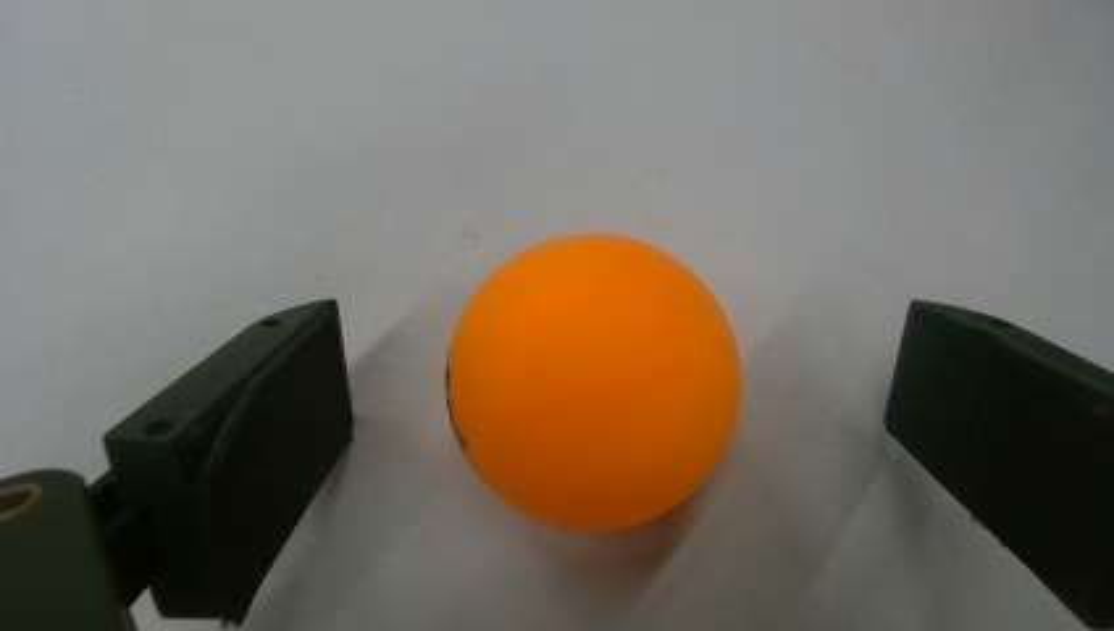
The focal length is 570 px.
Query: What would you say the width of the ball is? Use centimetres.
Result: 3.7 cm.
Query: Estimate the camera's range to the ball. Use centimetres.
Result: 6.8 cm.
